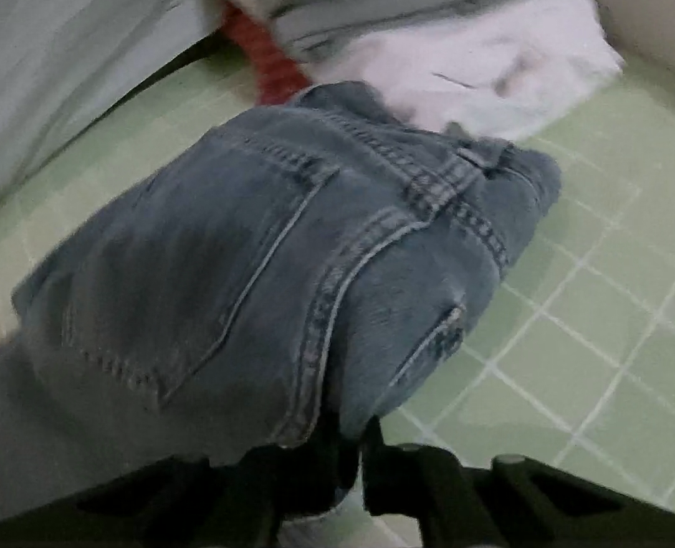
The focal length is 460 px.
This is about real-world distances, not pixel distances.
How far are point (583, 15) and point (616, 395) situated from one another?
0.271 m

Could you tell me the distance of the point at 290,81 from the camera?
0.323 m

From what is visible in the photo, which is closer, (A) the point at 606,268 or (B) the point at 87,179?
(A) the point at 606,268

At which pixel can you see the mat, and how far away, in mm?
[655,284], 186 mm

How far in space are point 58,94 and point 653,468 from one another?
1.590 feet

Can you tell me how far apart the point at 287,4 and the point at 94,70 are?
0.720 feet

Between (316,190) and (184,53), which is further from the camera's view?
(184,53)

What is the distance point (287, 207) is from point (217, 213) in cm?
3.1

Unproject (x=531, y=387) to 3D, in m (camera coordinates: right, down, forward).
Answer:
(0.077, 0.044, 0.169)

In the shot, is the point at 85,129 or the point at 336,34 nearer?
the point at 336,34

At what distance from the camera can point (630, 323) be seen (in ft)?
0.577

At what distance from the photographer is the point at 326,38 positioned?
25.4cm

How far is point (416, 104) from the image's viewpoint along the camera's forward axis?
0.805 feet

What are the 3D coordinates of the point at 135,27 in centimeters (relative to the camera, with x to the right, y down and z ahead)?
(-18.8, -23.3, 35.7)

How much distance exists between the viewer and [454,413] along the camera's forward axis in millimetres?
168

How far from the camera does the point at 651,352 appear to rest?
0.165 meters

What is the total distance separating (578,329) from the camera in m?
0.180

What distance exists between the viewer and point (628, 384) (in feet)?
0.521

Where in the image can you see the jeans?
(282, 265)
